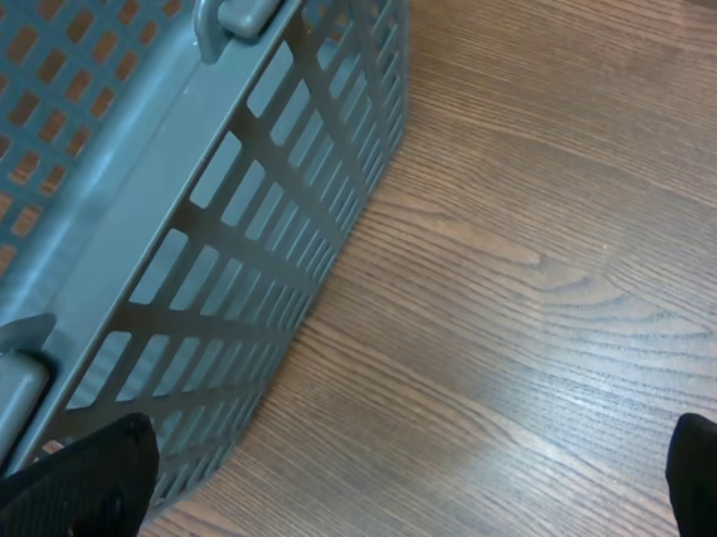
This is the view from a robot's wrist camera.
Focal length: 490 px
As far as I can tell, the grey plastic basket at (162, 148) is 130 mm from the camera.
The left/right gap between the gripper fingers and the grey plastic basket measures 65 mm to the left.
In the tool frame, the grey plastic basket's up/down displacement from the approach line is 45 mm up.
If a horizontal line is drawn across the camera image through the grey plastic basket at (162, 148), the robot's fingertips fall below it.
